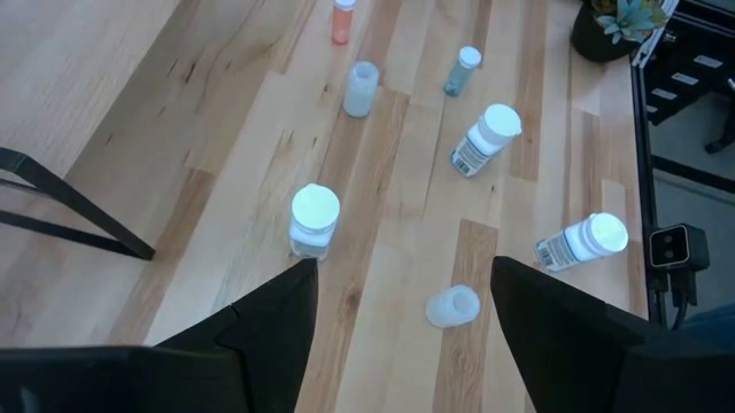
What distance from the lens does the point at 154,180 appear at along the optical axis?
1.224 feet

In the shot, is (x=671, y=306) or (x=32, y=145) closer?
(x=32, y=145)

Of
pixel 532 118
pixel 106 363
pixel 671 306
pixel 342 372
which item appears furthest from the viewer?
pixel 532 118

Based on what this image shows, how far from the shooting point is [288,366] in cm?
7.9

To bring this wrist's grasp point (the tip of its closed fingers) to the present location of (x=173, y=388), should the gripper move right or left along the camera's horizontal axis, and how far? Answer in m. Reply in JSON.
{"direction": "left", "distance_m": 0.033}

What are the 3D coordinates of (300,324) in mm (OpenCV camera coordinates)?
(-16, 26, 86)

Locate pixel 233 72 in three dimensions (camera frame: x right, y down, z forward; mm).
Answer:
(-162, -163, 437)

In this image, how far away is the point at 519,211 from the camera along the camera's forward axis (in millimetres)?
435

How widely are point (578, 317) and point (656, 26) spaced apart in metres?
0.59

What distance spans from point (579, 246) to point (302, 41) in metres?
0.40

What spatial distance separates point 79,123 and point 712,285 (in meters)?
1.90

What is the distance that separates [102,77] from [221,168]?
0.506ft

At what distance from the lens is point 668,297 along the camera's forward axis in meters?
0.42

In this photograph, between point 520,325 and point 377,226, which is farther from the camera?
point 377,226

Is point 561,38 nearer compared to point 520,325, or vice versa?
point 520,325

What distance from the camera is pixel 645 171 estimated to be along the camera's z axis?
1.613 feet

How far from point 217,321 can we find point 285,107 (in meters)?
0.40

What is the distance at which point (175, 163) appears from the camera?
1.258 ft

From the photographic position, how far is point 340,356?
344 mm

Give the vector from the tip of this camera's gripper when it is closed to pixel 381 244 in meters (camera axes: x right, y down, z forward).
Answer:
(0.001, 0.017, 0.281)

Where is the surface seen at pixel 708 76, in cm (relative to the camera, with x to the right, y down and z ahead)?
(61.2, -24.5, 66.9)

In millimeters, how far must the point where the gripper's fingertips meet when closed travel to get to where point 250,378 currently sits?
57

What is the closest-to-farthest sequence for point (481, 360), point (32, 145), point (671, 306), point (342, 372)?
point (32, 145) < point (342, 372) < point (481, 360) < point (671, 306)

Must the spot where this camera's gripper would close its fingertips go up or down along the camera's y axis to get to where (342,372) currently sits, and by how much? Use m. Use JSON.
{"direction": "down", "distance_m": 0.129}

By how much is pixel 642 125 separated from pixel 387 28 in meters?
0.39

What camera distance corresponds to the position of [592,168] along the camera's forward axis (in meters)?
0.48

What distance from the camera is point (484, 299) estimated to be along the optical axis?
38.8 centimetres
